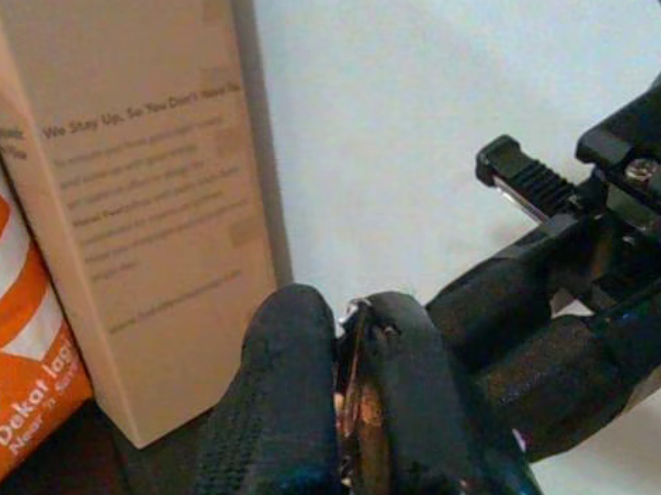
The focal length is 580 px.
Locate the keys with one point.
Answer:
[352,397]

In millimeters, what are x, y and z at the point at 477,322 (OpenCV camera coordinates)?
(32, 17, 126)

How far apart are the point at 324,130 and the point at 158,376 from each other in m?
0.263

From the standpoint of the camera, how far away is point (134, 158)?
0.418m

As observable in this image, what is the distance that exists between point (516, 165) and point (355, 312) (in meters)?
0.090

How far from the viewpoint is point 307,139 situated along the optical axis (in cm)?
53.3

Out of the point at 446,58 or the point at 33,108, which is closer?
the point at 33,108

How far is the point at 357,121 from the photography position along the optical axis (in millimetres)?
500

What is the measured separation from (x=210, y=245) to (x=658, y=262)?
0.391 m

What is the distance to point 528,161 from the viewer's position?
16.4cm

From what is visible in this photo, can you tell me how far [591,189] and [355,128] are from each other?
0.371 metres

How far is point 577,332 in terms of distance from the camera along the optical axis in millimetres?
113

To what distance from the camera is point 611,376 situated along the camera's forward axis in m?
0.109

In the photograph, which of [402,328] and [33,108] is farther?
[33,108]

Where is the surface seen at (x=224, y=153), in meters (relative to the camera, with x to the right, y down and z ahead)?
(-0.089, -0.078, 0.476)

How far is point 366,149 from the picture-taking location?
1.663 ft

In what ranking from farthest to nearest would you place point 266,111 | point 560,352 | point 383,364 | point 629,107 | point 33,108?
1. point 266,111
2. point 33,108
3. point 629,107
4. point 560,352
5. point 383,364

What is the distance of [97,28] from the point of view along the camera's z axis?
38.1cm
